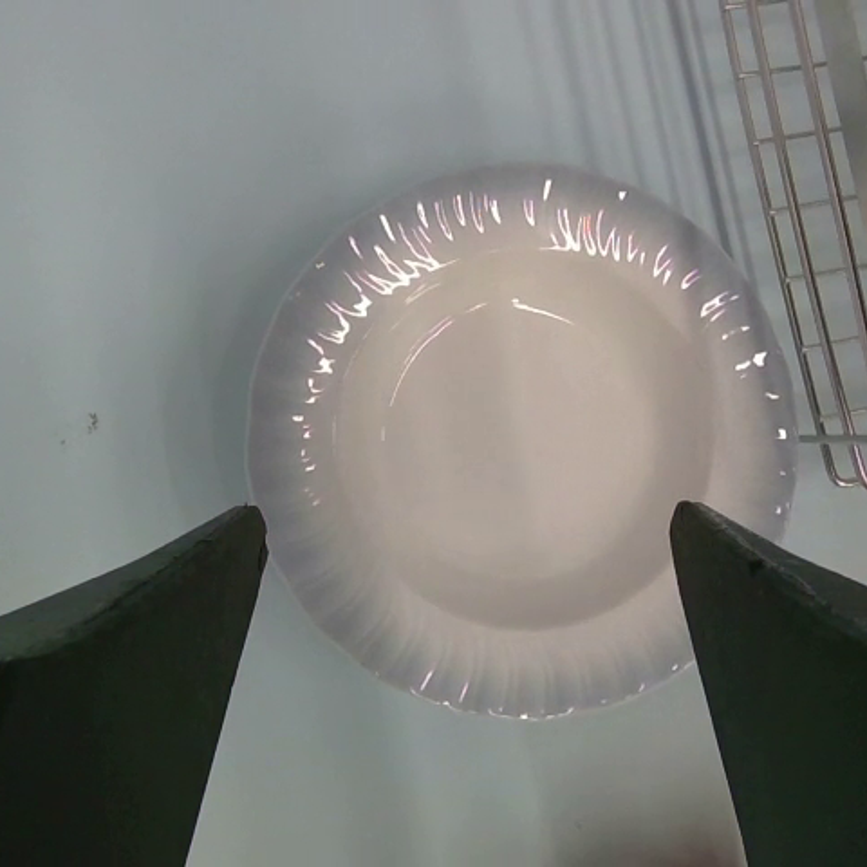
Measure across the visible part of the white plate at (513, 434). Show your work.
Actual size ~ 20.7 cm
Edge pixels: (360, 662), (674, 213)
Apparent size = sqrt((674 - 360)**2 + (662 - 213)**2) = 548 px
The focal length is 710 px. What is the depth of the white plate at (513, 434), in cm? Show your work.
Depth = focal length * actual size / apparent size = 710 * 20.7 / 548 = 26.8 cm
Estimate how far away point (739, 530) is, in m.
0.123
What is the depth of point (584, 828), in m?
0.293
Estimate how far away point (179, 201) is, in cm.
28.8
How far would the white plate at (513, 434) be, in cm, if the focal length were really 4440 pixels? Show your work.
Depth = focal length * actual size / apparent size = 4440 * 20.7 / 548 = 167.7 cm
